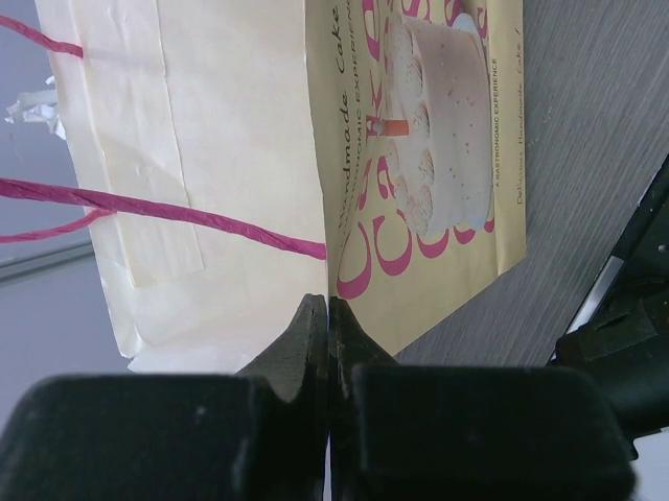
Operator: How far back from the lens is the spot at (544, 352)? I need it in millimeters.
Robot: That's 368 mm.
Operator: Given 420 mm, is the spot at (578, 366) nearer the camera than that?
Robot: yes
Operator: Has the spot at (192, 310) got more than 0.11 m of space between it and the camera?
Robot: yes
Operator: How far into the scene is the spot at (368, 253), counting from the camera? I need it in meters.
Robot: That's 0.172 m.
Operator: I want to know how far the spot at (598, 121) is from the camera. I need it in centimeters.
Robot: It's 29.6 cm away.
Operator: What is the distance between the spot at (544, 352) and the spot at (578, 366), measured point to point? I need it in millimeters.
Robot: About 151 mm apart.
